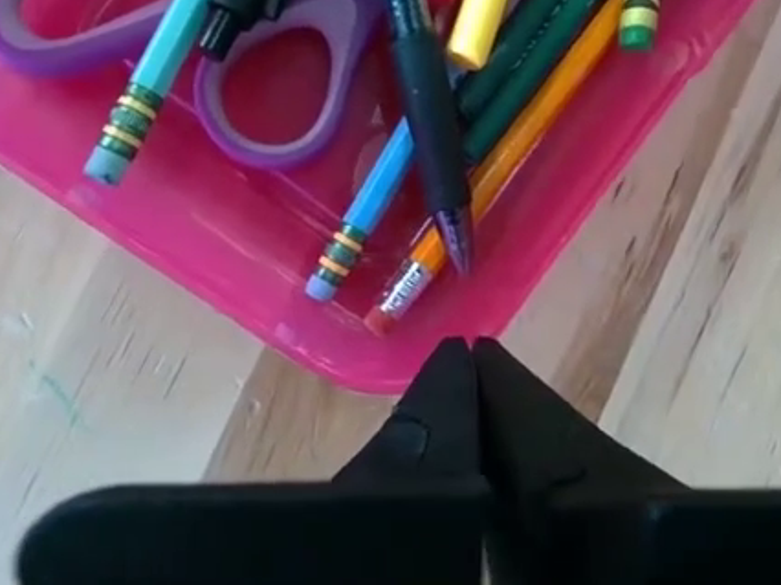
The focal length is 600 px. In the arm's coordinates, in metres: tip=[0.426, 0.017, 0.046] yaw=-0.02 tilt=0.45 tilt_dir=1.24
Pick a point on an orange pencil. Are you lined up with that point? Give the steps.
Orange pencil: pixel (422, 264)
Spot straight below the gripper: (440, 355)
Error right in the picture: about -0.007 m
Error up in the picture: about 0.022 m
Picture right, in the arm's axes = (cos(yaw), sin(yaw)) = (cos(-0.02), sin(-0.02)) = (1.000, -0.020)
Picture up, in the arm's axes = (-sin(yaw), cos(yaw)) = (0.020, 1.000)
Move = error right * picture right + error up * picture up = -0.007 * (1.000, -0.020) + 0.022 * (0.020, 1.000) = (-0.007, 0.022) m
New position = tip + move = (0.426, 0.017) + (-0.007, 0.022) = (0.419, 0.039) m
Distance to move = sqrt((-0.007)^2 + 0.022^2) = 0.023 m
Lined up (within 0.02 m)? 0.023 >= 0.02, so no
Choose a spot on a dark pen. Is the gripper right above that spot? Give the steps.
Dark pen: pixel (417, 52)
Spot straight below the gripper: (440, 355)
Error right in the picture: about -0.010 m
Error up in the picture: about 0.063 m
Picture right, in the arm's axes = (cos(yaw), sin(yaw)) = (cos(-0.02), sin(-0.02)) = (1.000, -0.020)
Picture up, in the arm's axes = (-sin(yaw), cos(yaw)) = (0.020, 1.000)
Move = error right * picture right + error up * picture up = -0.010 * (1.000, -0.020) + 0.063 * (0.020, 1.000) = (-0.009, 0.063) m
New position = tip + move = (0.426, 0.017) + (-0.009, 0.063) = (0.417, 0.080) m
Distance to move = sqrt((-0.009)^2 + 0.063^2) = 0.064 m
Lined up (within 0.02 m)? 0.064 >= 0.02, so no
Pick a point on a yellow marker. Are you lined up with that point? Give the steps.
Yellow marker: pixel (483, 4)
Spot straight below the gripper: (440, 355)
Error right in the picture: about 0.003 m
Error up in the picture: about 0.073 m
Picture right, in the arm's axes = (cos(yaw), sin(yaw)) = (cos(-0.02), sin(-0.02)) = (1.000, -0.020)
Picture up, in the arm's axes = (-sin(yaw), cos(yaw)) = (0.020, 1.000)
Move = error right * picture right + error up * picture up = 0.003 * (1.000, -0.020) + 0.073 * (0.020, 1.000) = (0.004, 0.073) m
New position = tip + move = (0.426, 0.017) + (0.004, 0.073) = (0.430, 0.090) m
Distance to move = sqrt(0.004^2 + 0.073^2) = 0.073 m
Lined up (within 0.02 m)? 0.073 >= 0.02, so no
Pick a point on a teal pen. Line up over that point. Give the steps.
Teal pen: pixel (169, 48)
Spot straight below the gripper: (440, 355)
Error right in the picture: about -0.059 m
Error up in the picture: about 0.063 m
Picture right, in the arm's axes = (cos(yaw), sin(yaw)) = (cos(-0.02), sin(-0.02)) = (1.000, -0.020)
Picture up, in the arm's axes = (-sin(yaw), cos(yaw)) = (0.020, 1.000)
Move = error right * picture right + error up * picture up = -0.059 * (1.000, -0.020) + 0.063 * (0.020, 1.000) = (-0.058, 0.064) m
New position = tip + move = (0.426, 0.017) + (-0.058, 0.064) = (0.368, 0.081) m
Distance to move = sqrt((-0.058)^2 + 0.064^2) = 0.086 m
Already lined up (within 0.02 m)? 0.086 >= 0.02, so no
